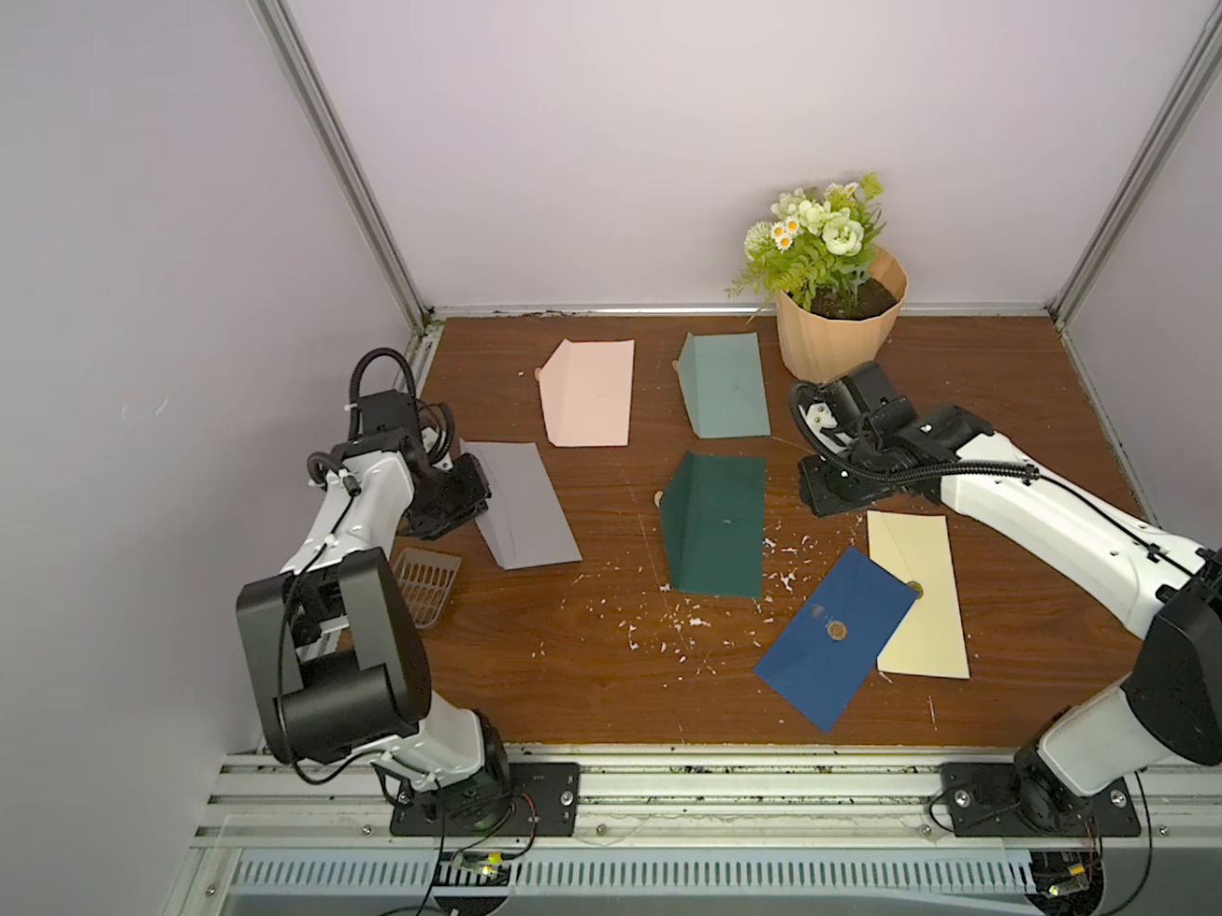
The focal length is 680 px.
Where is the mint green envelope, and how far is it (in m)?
(723, 376), 1.136 m
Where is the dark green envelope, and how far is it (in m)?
(713, 503), 0.999 m
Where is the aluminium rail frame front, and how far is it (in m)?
(631, 799), 0.766 m
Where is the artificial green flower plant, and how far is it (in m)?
(812, 249), 0.900 m
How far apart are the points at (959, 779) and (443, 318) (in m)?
1.073
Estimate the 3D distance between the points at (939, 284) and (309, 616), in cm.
107.4
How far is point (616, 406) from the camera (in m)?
1.104
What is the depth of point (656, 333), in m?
1.199
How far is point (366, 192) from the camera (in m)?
1.055
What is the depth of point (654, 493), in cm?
94.7
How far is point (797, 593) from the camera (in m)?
0.900
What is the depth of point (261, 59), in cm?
86.2
